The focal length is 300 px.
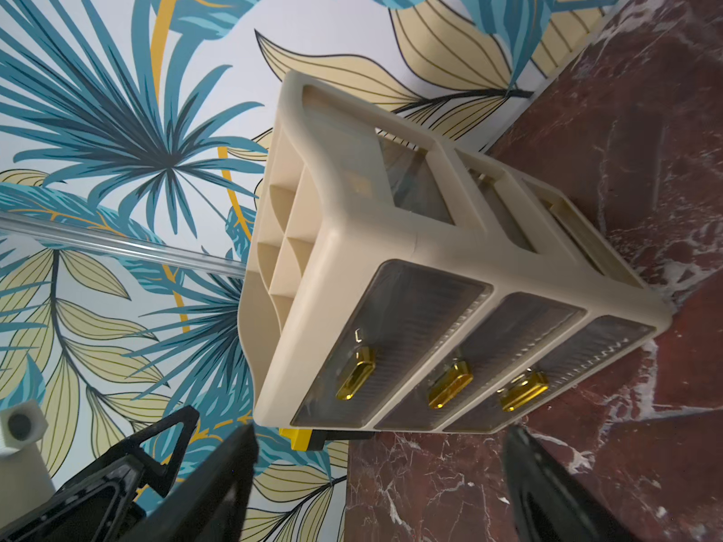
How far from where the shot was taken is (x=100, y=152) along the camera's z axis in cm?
54.3

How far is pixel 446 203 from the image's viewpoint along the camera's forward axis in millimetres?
196

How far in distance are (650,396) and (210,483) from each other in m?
0.29

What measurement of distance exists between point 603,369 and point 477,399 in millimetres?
107

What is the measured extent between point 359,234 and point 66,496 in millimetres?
242

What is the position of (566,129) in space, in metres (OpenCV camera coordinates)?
(0.225, -0.144, 0.320)

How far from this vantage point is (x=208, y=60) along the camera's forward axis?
40.4 cm

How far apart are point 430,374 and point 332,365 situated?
7.1cm

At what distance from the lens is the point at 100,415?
637 mm

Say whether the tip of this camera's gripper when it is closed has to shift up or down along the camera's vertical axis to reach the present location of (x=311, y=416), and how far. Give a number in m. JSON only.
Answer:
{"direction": "down", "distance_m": 0.056}

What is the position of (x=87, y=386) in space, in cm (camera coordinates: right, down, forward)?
(-55.1, 21.8, 64.6)

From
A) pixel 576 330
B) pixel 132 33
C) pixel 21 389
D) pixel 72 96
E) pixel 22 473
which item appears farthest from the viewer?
pixel 21 389

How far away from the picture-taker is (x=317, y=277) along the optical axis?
14.4 cm

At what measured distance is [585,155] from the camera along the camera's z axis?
29.3 cm

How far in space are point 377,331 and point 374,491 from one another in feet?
1.71

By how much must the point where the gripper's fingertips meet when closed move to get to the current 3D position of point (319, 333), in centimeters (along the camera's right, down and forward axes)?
(-2.8, -1.7, 7.4)

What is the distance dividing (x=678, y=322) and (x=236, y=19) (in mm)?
510

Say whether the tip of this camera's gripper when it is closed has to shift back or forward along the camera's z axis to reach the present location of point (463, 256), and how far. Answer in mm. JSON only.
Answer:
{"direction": "forward", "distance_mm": 49}

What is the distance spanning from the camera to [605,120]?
28.1 centimetres

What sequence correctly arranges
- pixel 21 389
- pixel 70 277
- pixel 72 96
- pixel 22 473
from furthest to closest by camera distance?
pixel 70 277 → pixel 21 389 → pixel 72 96 → pixel 22 473

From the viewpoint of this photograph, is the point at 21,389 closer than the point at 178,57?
No

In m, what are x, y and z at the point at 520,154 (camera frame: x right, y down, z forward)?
(0.205, -0.139, 0.377)

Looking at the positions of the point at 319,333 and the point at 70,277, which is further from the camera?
the point at 70,277

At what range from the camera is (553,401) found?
279 mm

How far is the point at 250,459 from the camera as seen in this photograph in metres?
0.09

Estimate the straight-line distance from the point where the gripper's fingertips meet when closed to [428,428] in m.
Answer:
0.22

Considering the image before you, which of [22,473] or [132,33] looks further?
[132,33]
